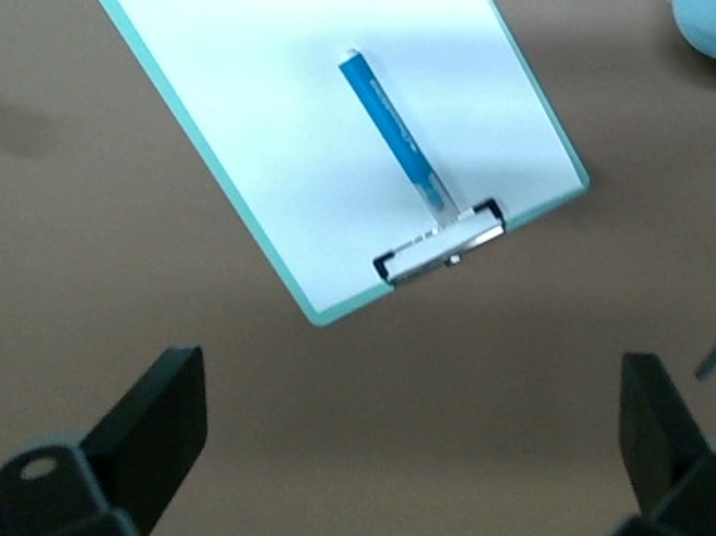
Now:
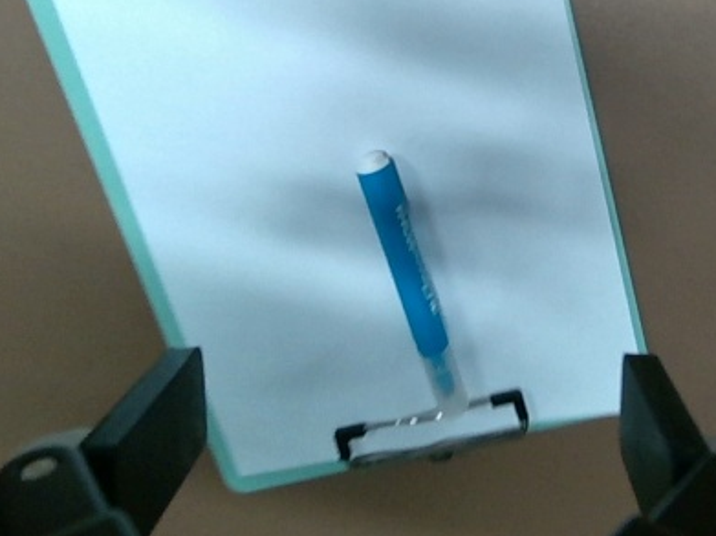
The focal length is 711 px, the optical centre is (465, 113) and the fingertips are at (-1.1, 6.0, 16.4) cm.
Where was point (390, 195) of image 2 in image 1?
[363, 74]
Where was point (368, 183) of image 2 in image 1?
[347, 70]
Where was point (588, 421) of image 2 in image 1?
[549, 209]
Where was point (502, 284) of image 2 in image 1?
[458, 119]
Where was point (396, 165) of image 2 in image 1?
[362, 55]
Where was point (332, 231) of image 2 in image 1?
[335, 115]
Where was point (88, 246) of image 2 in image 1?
[182, 170]
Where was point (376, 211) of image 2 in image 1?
[357, 88]
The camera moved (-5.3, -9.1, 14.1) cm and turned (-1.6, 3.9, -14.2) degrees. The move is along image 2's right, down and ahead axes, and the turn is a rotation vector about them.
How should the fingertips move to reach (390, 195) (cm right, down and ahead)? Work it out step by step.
In image 1: (363, 74)
Lens distortion: small
Without the rotation = (363, 74) rotated by (1.6, -3.9, 14.2) degrees = (329, 23)
Disparity in y = 23 - 195 = -172 px
Pixels from centre = 23 - 113 = -90 px
Depth = (focal length * move down - pixels from centre * move ahead) / disparity = (711 * (-9.1) - (-90) * 14.1) / (-172) = (-6470.1 - (-1269)) / (-172) = -5201.1 / (-172) = 30.2 cm
Right of the camera = (x - centre x) * depth / focal length = (390 - 465) * 30.2 / 711 = -3.2 cm
Down from the camera = (y - centre y) * depth / focal length = (195 - 113) * 30.2 / 711 = 3.5 cm
From the fingertips = (right, down, depth) - fingertips = (-3.2, 3.5, 30.2) - (-1.1, 6.0, 16.4) = (-2.1, -2.5, 13.8) cm
Between the fingers? no
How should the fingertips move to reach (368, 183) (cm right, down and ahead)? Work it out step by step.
In image 1: (347, 70)
Lens distortion: small
Without the rotation = (347, 70) rotated by (1.6, -3.9, 14.2) degrees = (314, 15)
Disparity in y = 15 - 183 = -168 px
Pixels from centre = 15 - 113 = -98 px
Depth = (focal length * move down - pixels from centre * move ahead) / disparity = (711 * (-9.1) - (-98) * 14.1) / (-168) = (-6470.1 - (-1381.8)) / (-168) = -5088.3 / (-168) = 30.3 cm
Right of the camera = (x - centre x) * depth / focal length = (368 - 465) * 30.3 / 711 = -4.1 cm
Down from the camera = (y - centre y) * depth / focal length = (183 - 113) * 30.3 / 711 = 3.0 cm
From the fingertips = (right, down, depth) - fingertips = (-4.1, 3.0, 30.3) - (-1.1, 6.0, 16.4) = (-3.0, -3.0, 13.9) cm
Between the fingers? no
